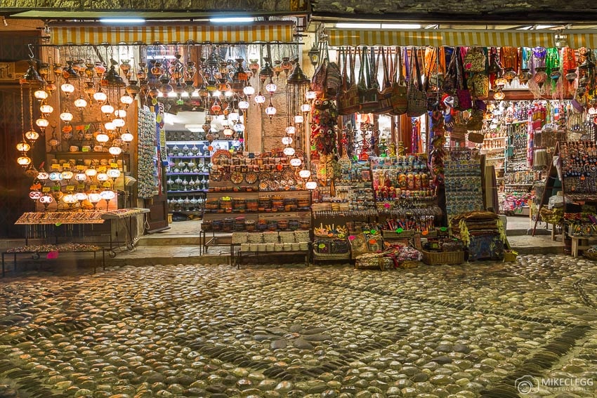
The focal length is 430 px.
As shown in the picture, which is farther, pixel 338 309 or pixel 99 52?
pixel 99 52

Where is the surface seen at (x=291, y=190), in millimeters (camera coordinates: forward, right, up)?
(8820, -138, 174)

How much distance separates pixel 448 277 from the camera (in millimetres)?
6441

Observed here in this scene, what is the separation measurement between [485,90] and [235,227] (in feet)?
16.9

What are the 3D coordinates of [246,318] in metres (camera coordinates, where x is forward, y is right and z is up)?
(4.70, -0.57, -1.31)

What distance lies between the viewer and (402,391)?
300cm

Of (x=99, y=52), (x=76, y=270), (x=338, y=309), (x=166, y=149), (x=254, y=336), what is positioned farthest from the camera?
(x=166, y=149)

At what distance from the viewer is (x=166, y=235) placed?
33.6 ft

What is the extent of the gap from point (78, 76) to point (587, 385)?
8.04 m

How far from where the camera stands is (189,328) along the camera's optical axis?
14.5 feet

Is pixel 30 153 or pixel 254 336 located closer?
pixel 254 336

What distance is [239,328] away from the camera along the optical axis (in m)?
4.36

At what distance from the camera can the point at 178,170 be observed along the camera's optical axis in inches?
594

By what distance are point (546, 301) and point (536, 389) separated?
2457 millimetres

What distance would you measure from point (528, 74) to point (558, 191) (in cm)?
289

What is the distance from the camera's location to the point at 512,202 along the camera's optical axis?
47.1ft

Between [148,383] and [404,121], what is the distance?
35.2 feet

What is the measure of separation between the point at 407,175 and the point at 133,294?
5891 mm

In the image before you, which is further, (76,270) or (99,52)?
(99,52)

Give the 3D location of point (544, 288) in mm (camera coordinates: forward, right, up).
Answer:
(5680, 3273, -1186)

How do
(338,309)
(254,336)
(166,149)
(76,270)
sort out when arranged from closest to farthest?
(254,336), (338,309), (76,270), (166,149)

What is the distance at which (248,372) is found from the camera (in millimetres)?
3352

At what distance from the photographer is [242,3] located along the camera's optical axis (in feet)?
15.7
